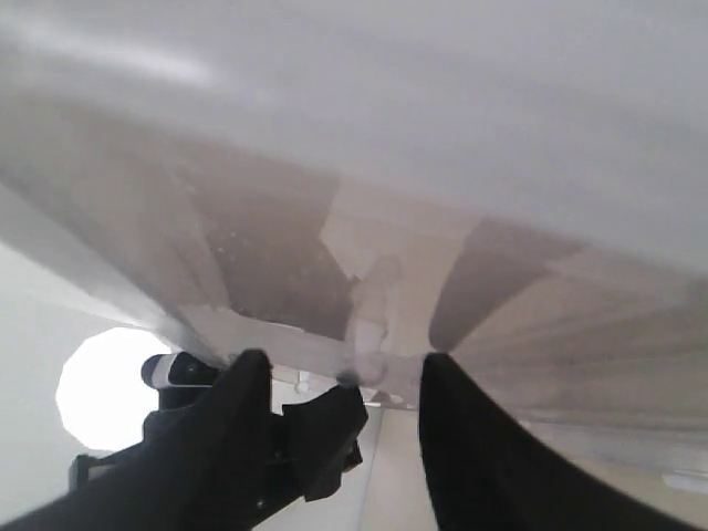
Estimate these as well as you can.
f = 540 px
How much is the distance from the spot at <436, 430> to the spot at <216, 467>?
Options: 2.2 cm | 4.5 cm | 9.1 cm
4.5 cm
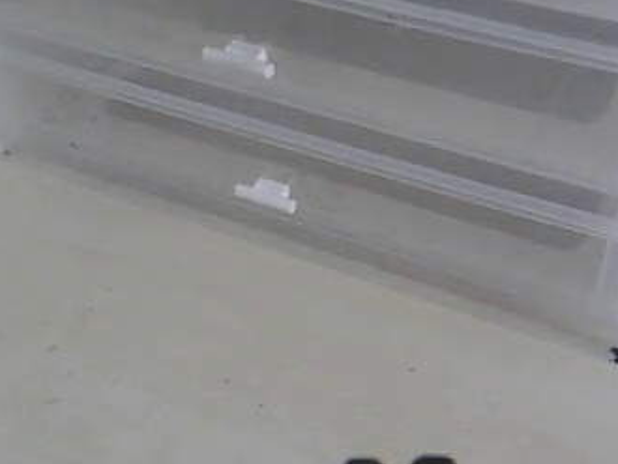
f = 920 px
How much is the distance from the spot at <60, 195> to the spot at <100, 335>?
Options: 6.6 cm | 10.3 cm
10.3 cm
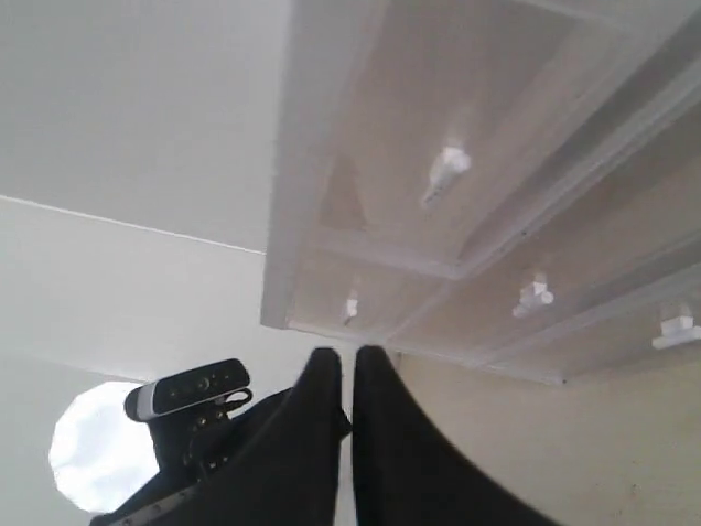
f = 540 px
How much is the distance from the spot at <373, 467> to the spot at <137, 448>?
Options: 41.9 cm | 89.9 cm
89.9 cm
